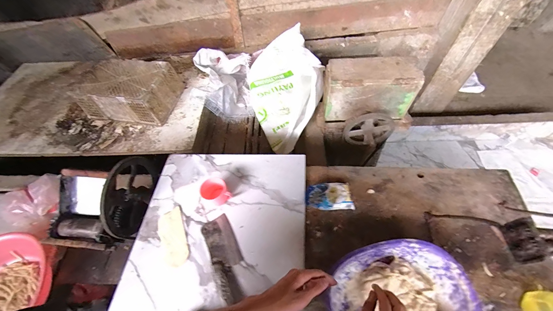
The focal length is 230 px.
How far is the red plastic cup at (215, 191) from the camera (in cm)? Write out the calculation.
Edges: (199, 193), (230, 193)
Physical span ≈ 9.5 cm
Span in the image = 230 - 199 = 31 px
Depth = focal length · physical span / span in the image = 230 · 9.5 / 31 = 70.5 cm
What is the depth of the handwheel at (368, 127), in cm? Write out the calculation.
Edges: (343, 129), (394, 129)
Physical span ≈ 22.0 cm
Span in the image = 394 - 343 = 51 px
Depth = focal length · physical span / span in the image = 230 · 22.0 / 51 = 99.2 cm
